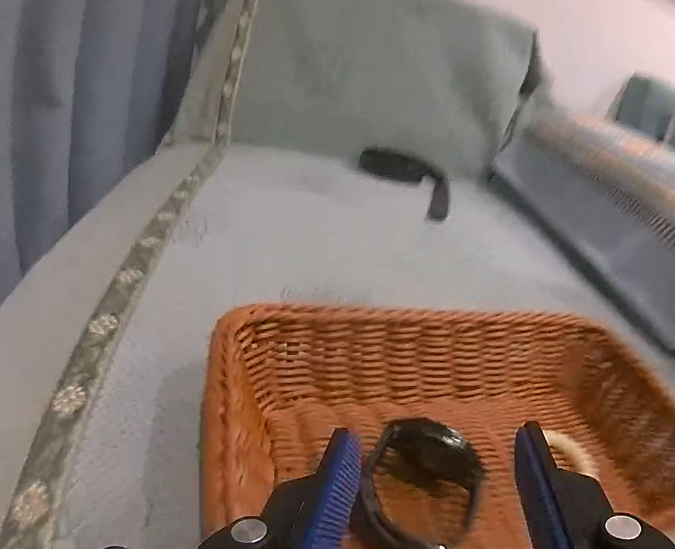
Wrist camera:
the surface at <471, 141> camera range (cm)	106.2
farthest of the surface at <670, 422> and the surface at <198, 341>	surface at <198, 341>
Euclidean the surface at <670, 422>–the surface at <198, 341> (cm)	34.4
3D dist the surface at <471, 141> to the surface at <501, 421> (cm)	89.3
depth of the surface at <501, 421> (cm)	29.6
